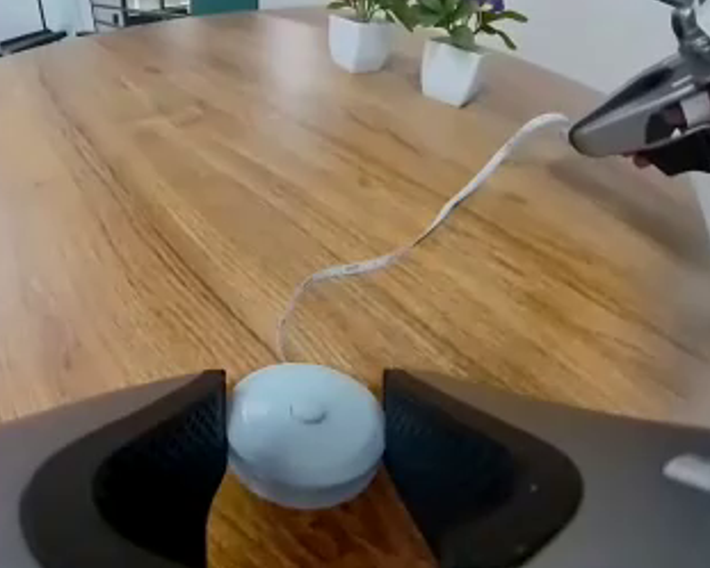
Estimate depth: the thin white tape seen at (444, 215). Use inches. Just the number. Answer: 8.7
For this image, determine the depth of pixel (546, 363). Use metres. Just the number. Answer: 0.161
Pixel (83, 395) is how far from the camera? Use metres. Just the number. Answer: 0.110
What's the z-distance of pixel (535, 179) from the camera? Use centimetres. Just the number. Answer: 28.0
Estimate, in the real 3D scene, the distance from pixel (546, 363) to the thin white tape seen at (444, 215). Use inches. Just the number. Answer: 4.3
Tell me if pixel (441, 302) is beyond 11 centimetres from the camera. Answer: Yes
